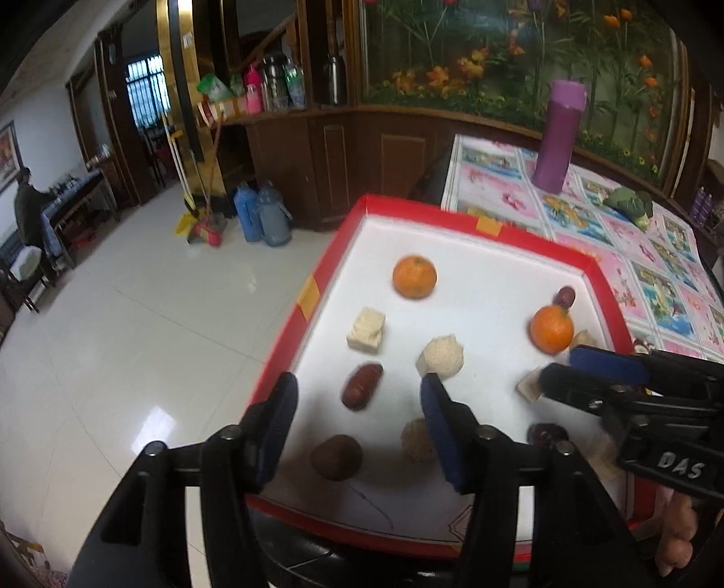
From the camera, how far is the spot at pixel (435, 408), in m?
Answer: I'd estimate 0.099 m.
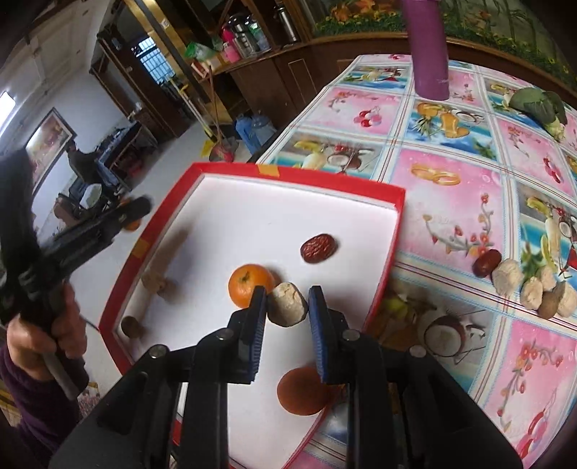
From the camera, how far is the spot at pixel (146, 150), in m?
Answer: I'd estimate 3.302 m.
